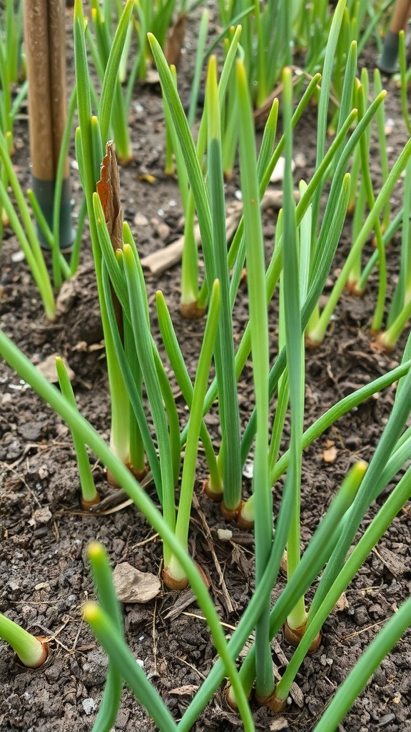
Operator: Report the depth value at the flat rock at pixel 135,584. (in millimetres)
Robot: 535 millimetres
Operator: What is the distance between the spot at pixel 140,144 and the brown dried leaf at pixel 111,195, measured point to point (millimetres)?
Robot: 440 millimetres
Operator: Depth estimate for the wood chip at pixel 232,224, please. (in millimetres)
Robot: 826 millimetres
